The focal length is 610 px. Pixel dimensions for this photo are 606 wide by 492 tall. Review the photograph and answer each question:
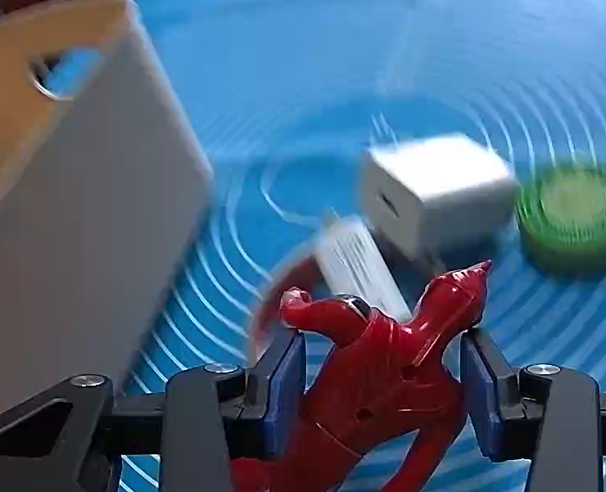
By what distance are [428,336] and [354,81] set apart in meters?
0.25

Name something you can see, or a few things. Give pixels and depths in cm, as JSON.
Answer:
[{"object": "white charger cube", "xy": [441, 187], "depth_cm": 21.8}, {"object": "green round tin", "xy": [576, 216], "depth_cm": 21.9}, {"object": "small white adapter", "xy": [359, 265], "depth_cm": 21.9}, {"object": "bin wall", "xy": [3, 253], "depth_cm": 19.6}]

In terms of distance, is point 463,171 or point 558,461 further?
point 463,171

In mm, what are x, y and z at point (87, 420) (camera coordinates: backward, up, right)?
(-83, -25, -32)

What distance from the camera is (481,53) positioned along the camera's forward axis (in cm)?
32.8

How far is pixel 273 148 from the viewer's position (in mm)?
338

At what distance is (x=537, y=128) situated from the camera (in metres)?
0.28

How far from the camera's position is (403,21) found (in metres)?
0.38

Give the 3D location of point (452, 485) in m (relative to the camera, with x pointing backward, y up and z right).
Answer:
(-0.193, -0.082, 0.049)

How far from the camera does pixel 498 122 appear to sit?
0.29 metres

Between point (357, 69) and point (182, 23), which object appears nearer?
point (357, 69)

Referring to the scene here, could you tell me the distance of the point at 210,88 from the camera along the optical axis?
0.40 metres

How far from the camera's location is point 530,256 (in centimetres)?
23.6

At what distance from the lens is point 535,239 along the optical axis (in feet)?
0.73

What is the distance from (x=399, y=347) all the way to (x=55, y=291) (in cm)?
14.8

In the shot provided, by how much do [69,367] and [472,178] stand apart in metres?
0.18

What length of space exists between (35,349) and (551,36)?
0.31 m

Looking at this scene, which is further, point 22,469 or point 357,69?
point 357,69
